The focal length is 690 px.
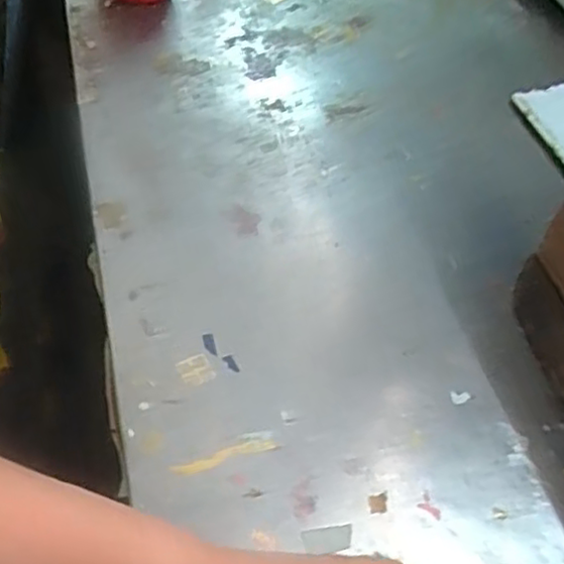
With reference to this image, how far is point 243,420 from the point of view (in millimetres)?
453

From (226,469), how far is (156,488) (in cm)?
4.5

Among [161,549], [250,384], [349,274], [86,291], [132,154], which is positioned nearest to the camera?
[161,549]

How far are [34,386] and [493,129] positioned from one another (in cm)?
61.5

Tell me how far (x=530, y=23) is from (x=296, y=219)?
1.328 ft

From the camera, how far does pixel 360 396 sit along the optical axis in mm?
472

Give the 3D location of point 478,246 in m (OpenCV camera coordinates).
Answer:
(0.152, -0.028, 0.577)

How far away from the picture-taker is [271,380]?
47.3 cm

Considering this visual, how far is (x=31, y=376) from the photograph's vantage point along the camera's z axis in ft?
2.824

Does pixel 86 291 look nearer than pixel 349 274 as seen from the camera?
No

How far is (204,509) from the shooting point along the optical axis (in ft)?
1.359

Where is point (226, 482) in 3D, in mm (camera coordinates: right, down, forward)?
(-35, 124, 426)

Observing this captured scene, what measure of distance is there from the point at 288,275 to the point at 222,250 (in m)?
0.059

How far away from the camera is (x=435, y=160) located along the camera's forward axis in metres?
0.646

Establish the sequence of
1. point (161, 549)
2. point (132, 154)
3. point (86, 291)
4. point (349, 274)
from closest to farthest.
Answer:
point (161, 549)
point (349, 274)
point (132, 154)
point (86, 291)

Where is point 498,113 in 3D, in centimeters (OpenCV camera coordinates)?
(20.3, -16.1, 70.1)

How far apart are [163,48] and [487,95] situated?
1.094ft

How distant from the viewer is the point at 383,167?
2.062 ft

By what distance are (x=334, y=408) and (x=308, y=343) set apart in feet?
0.176

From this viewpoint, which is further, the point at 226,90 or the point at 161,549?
the point at 226,90

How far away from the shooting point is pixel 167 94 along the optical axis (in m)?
0.686

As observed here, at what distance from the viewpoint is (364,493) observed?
1.408 ft
